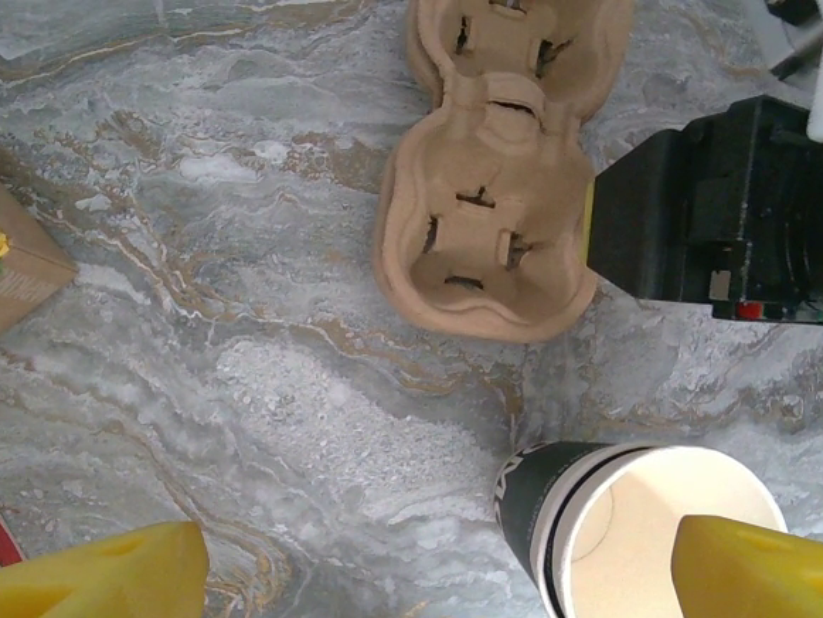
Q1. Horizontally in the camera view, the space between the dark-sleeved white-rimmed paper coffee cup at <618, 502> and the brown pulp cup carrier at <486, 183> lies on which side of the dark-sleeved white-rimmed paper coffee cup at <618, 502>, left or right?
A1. Left.

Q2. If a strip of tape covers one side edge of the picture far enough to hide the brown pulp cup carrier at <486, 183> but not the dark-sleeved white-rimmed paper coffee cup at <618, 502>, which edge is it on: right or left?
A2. Left.

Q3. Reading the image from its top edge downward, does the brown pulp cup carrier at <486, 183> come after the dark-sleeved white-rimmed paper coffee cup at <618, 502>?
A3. No.

